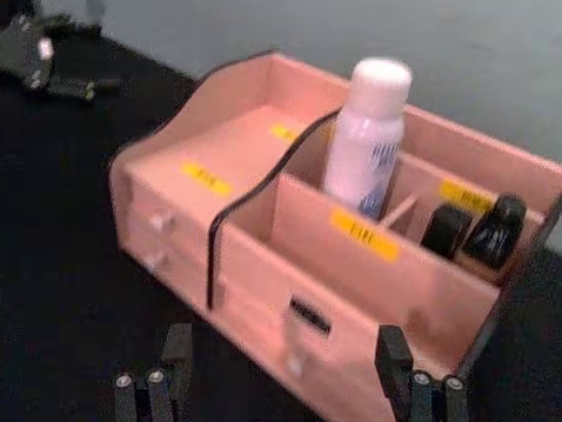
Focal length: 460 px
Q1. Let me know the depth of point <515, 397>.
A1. Its depth is about 332mm.

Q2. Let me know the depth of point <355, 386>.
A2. Its depth is about 285mm.

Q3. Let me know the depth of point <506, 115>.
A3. Its depth is about 444mm.

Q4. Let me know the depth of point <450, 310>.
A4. Its depth is about 283mm.

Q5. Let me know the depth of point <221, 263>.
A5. Its depth is about 323mm.

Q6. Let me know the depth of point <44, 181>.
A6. Its depth is about 462mm.

